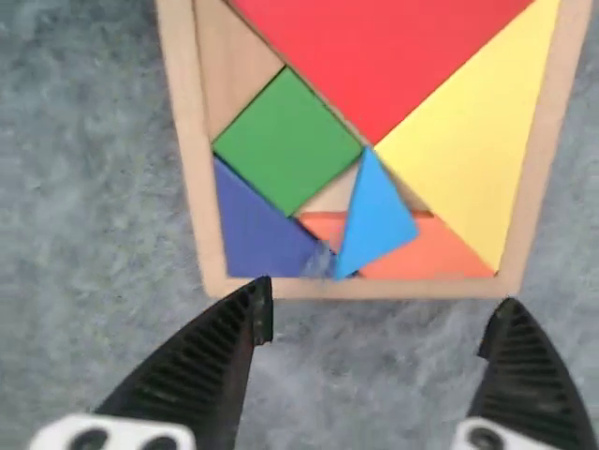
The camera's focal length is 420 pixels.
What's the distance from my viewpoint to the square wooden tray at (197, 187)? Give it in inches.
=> I'd say 5.7 inches.
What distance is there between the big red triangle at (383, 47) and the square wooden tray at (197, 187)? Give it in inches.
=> About 2.9 inches apart.
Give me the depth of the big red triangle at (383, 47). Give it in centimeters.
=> 12.2 centimeters from the camera.
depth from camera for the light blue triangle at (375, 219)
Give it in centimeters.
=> The depth is 14.7 centimeters.
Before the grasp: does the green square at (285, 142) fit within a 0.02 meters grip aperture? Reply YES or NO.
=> NO
